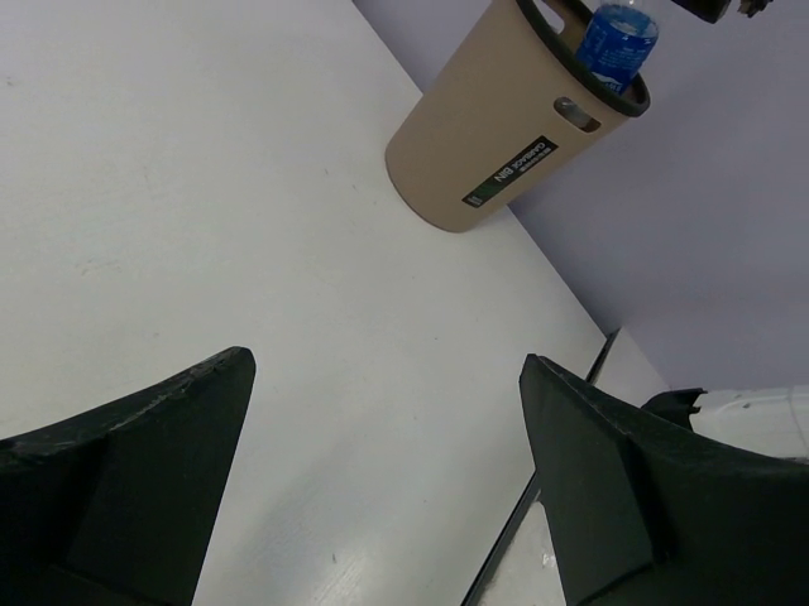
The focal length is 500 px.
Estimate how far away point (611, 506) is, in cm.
8.5
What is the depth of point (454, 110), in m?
0.52
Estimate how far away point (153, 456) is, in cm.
9.3
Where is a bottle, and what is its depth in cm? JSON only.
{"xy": [620, 41], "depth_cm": 45.0}
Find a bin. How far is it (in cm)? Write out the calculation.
Location: (512, 107)
Endpoints: (460, 46), (547, 175)
Size in pixels = √((547 - 460)² + (175 - 46)²) = 156 px
True size ≈ 16.3 cm
Distance from the camera = focal length · true size / size in pixels = 500 · 16.3 / 156 = 52.2 cm
